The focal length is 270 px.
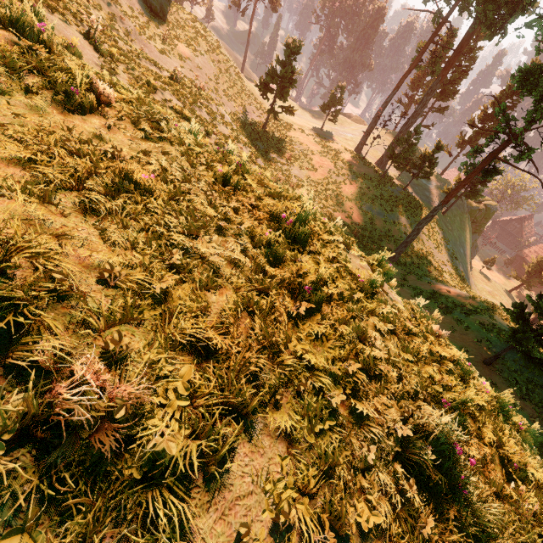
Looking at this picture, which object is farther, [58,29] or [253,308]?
[58,29]

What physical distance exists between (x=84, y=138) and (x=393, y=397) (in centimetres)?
400

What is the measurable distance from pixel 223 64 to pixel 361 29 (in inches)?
2354

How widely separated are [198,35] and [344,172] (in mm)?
20209

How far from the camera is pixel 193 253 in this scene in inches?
93.0

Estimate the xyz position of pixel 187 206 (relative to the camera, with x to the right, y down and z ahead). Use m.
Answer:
(-0.86, -0.66, 2.78)

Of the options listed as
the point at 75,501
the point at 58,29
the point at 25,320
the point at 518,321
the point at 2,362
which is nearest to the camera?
the point at 75,501

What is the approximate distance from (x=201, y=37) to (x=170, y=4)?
4.00m

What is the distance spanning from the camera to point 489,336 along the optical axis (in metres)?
16.4

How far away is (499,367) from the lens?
1460 centimetres

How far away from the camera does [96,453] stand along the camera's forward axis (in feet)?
3.83

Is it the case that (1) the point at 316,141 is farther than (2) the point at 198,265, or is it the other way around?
(1) the point at 316,141

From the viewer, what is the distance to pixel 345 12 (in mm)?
70938

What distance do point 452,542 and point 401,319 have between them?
2.24m

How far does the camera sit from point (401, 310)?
4.34 m

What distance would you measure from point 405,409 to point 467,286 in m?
33.0

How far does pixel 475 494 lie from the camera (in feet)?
8.78

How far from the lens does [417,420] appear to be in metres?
2.66

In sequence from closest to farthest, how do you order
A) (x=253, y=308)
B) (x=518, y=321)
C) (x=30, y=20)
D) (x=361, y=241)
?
(x=253, y=308) < (x=30, y=20) < (x=518, y=321) < (x=361, y=241)

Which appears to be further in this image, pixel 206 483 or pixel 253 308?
pixel 253 308

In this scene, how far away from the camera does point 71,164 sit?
7.57ft

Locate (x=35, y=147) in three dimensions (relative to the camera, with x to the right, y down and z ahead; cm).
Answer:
(-181, -95, 208)

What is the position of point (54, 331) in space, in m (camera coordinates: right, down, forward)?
(-1.04, 0.29, 1.30)
